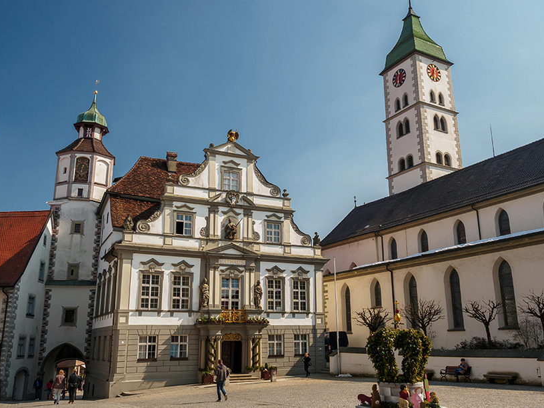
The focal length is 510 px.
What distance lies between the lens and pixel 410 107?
50.2 metres

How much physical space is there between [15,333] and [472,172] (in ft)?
102

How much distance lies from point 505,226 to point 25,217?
3106 cm

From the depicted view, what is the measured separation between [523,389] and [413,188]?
24.0m

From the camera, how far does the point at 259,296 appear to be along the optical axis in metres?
30.4

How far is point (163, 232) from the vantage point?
96.7ft

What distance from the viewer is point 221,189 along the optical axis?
31847 millimetres

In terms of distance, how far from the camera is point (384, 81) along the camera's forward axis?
55719 mm

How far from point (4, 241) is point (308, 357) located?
2089cm

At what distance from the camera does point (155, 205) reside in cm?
3330

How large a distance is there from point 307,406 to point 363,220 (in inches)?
1118

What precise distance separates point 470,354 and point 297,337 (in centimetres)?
1172

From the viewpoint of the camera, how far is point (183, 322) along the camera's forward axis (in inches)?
1124

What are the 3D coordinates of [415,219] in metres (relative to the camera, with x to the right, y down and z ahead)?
(10.11, 1.06, 36.05)

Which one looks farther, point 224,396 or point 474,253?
point 474,253

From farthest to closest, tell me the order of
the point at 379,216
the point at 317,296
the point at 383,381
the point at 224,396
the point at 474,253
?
the point at 379,216 → the point at 317,296 → the point at 474,253 → the point at 224,396 → the point at 383,381

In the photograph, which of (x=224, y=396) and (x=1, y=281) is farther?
(x=1, y=281)

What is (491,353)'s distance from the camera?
2161 cm

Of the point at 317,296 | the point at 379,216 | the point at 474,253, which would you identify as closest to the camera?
the point at 474,253

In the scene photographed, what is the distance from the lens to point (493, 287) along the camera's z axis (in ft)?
86.2

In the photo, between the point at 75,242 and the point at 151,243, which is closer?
the point at 151,243

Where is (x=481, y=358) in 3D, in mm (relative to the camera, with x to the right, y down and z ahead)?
(9010, 6633, 21876)

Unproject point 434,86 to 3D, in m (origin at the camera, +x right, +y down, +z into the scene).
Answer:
(16.35, -11.85, 51.33)
